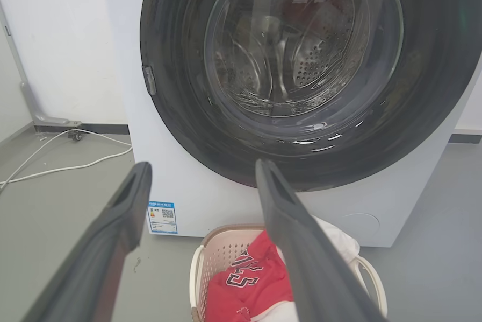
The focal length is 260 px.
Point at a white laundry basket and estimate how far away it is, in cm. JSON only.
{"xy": [228, 240], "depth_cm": 55.9}
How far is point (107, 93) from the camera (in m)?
1.13
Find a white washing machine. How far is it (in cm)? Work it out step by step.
Pixel: (297, 64)
Edges: (126, 105), (463, 105)
Apparent size = 463 − 126 = 337 px
Real size ≈ 59.7 cm
Distance from the camera = focal length × real size / apparent size = 260 × 59.7 / 337 = 46.1 cm
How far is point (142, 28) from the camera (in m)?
0.40
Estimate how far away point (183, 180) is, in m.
0.58
